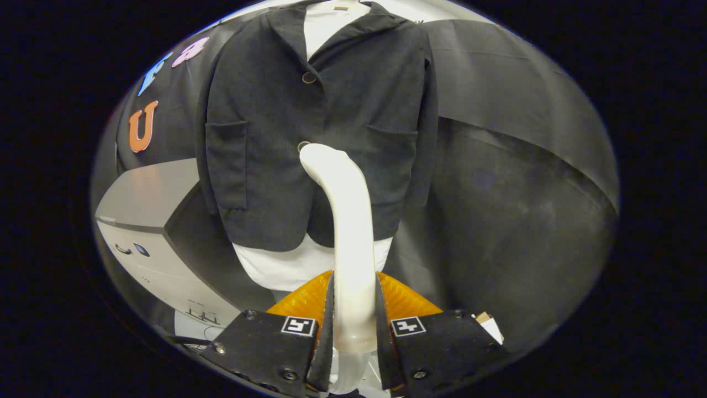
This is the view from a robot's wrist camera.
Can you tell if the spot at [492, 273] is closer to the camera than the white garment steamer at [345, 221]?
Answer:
Nope
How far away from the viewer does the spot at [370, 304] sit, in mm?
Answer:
98 mm
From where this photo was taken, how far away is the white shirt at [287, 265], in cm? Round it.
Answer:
32 cm
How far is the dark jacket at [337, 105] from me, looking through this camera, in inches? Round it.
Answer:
8 in
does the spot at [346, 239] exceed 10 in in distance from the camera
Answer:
Nope
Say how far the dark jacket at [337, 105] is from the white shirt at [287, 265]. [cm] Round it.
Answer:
34 cm
